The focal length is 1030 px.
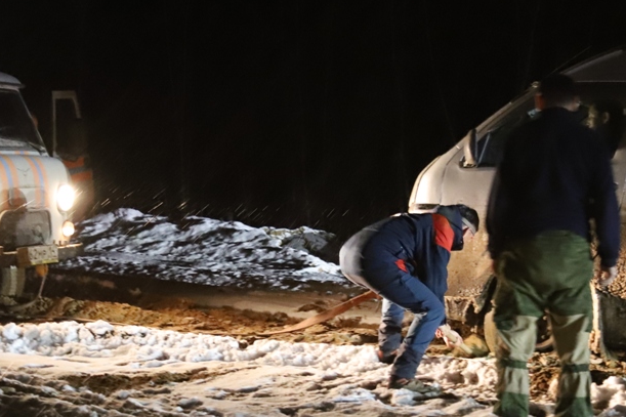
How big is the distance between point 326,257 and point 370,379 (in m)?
6.90

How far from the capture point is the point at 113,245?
1392 cm

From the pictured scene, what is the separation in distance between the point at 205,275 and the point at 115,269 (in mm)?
1174

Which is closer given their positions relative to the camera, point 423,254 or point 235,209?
point 423,254

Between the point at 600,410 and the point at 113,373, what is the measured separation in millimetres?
3037

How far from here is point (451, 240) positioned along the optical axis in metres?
6.18

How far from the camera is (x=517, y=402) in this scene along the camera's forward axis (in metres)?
5.06

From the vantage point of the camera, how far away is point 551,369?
677cm

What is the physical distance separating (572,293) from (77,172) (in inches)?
239

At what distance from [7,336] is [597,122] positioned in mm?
4503

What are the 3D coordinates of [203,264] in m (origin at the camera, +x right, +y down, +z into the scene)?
(-1.31, 0.68, 12.33)

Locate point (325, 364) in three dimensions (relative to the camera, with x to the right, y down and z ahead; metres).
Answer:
(0.08, 1.04, 6.88)

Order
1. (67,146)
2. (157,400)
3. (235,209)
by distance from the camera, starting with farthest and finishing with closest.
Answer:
1. (235,209)
2. (67,146)
3. (157,400)

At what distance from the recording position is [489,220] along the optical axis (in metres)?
5.15

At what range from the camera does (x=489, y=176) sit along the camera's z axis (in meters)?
6.75

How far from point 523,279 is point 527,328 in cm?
25

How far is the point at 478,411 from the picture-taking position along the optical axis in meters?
5.73

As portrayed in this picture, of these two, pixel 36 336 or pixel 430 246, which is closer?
pixel 430 246

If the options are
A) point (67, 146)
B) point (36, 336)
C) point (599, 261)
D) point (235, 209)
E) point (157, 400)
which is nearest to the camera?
point (599, 261)

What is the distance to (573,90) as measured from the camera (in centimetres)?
507

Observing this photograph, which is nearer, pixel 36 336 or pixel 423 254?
pixel 423 254

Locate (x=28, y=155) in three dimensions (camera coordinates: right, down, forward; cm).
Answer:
(-250, -47, 898)

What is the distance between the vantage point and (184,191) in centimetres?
2353
